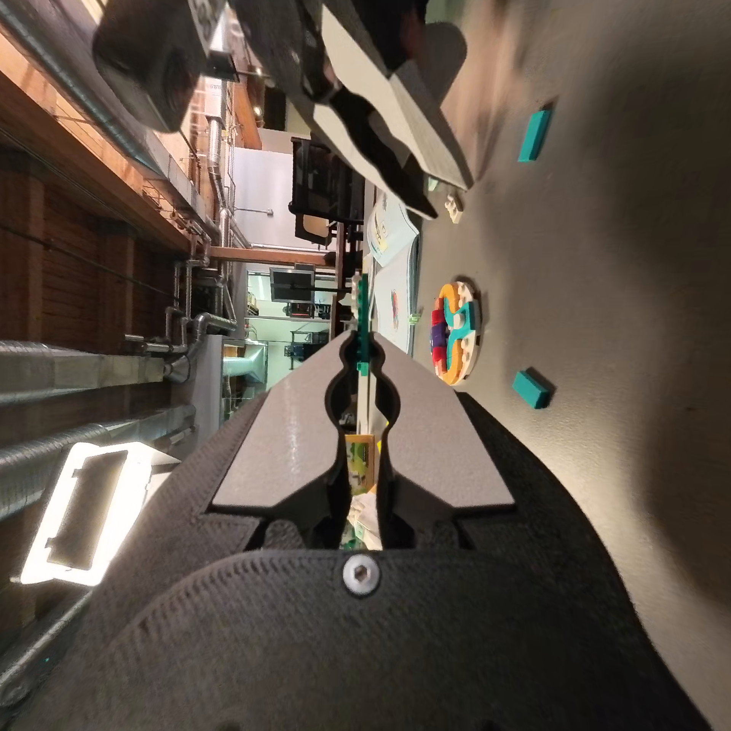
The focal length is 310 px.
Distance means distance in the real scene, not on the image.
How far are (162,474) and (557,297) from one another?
36.12 inches

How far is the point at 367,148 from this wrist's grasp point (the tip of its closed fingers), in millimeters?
130

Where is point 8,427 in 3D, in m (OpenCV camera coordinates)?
(-2.861, 0.498, 2.455)

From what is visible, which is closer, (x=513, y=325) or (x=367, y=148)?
(x=513, y=325)

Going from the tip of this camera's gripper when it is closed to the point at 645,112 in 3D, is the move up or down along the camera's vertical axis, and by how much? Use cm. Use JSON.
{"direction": "up", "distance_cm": 5.1}

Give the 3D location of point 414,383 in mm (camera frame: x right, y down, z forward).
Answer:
(16, 6, 100)

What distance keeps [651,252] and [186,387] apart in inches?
224.51

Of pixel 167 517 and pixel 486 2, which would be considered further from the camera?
pixel 486 2

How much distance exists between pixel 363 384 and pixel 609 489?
533 millimetres

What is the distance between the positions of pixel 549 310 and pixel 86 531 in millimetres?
681

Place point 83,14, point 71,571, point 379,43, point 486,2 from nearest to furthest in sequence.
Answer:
point 379,43
point 486,2
point 71,571
point 83,14

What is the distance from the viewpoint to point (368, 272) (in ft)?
1.853

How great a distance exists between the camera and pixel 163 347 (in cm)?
392.9

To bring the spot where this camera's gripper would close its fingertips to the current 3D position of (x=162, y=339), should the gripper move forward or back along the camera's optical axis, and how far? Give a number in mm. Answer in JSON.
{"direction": "forward", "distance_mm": 4095}

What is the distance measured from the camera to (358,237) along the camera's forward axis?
87.33 inches

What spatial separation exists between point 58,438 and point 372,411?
10.472 ft

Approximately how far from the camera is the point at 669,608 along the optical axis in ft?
0.233

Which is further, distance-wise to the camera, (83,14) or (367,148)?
(83,14)

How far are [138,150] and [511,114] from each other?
4.213 m

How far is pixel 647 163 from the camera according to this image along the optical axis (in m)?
0.080

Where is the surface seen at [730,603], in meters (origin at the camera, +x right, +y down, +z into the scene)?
(0.072, 0.047, 0.060)

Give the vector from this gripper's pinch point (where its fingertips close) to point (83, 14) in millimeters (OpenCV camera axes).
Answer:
(-2061, -2546, 2086)

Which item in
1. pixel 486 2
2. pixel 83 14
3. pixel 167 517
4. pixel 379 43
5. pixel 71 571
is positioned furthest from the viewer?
pixel 83 14

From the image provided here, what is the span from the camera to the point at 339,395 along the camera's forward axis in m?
0.100

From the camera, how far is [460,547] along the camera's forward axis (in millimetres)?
60

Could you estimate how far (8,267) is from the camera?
2.467m

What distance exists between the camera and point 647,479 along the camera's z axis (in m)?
0.076
